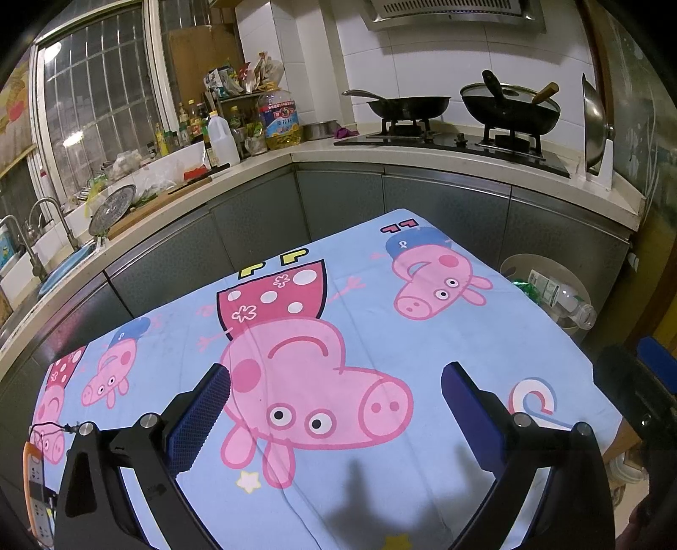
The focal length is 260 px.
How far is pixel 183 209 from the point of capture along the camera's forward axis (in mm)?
656

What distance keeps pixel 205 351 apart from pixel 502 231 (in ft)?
2.355

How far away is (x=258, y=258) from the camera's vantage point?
94.5 centimetres

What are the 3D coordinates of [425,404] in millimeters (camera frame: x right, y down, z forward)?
(99, 126, 253)

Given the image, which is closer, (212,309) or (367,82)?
(212,309)

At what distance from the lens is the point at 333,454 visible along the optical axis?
229mm

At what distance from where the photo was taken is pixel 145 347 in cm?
37.8

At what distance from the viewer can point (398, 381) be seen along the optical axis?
0.280 m

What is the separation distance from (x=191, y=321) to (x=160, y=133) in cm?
117.1

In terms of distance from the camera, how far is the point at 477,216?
0.596 metres

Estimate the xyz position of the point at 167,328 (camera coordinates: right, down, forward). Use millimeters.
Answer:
(-309, 71, 407)

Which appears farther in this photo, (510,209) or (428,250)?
(510,209)

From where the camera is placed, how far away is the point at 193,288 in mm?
765

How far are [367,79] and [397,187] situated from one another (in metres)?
0.798

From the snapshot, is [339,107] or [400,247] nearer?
[400,247]

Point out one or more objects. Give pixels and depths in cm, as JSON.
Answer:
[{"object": "table", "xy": [359, 338], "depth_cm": 33.4}]

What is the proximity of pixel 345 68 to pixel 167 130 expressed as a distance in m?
0.985

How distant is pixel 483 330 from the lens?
307mm
